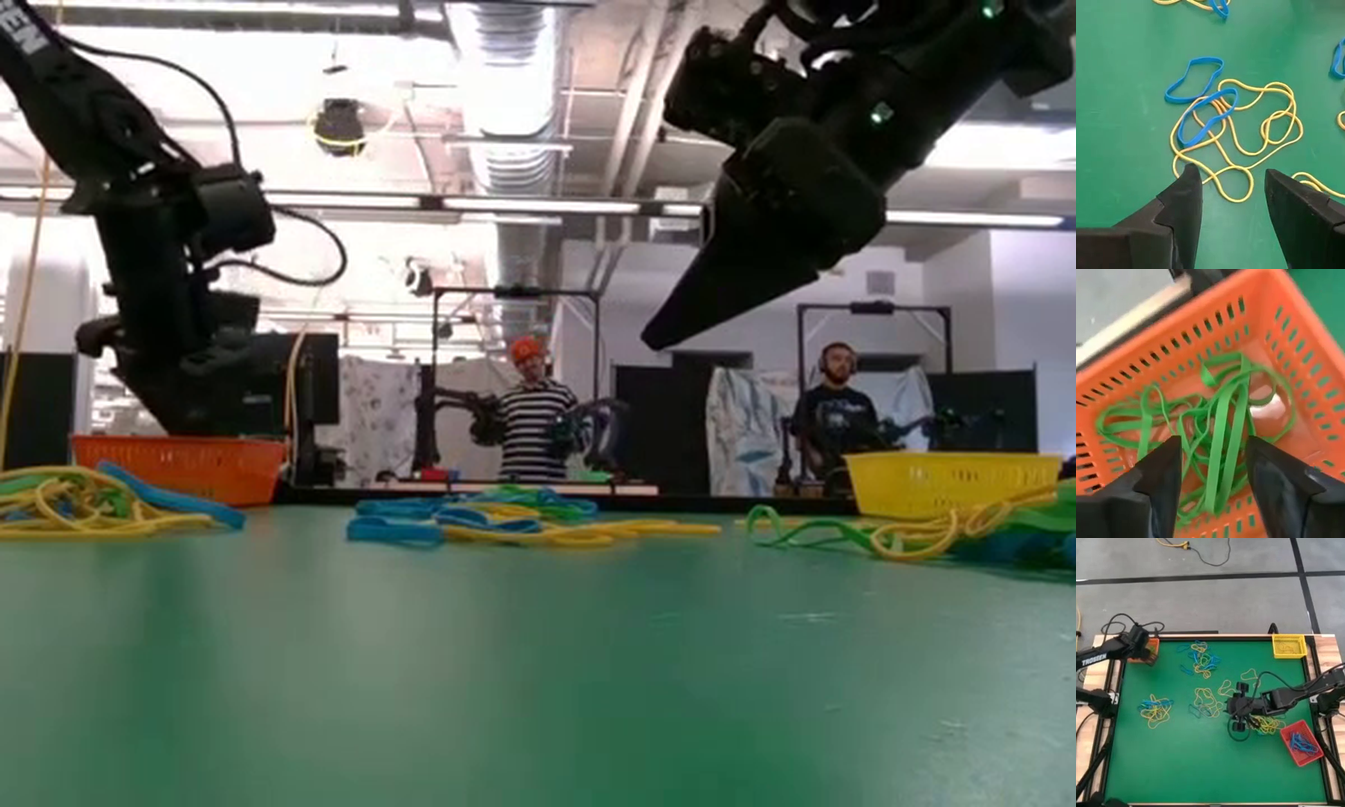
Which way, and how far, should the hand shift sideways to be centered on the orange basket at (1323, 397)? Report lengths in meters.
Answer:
0.057 metres right
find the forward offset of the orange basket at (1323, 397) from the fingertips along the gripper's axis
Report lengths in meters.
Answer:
roughly 0.019 metres
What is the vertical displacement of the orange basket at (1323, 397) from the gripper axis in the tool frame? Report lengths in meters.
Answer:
0.018 metres up
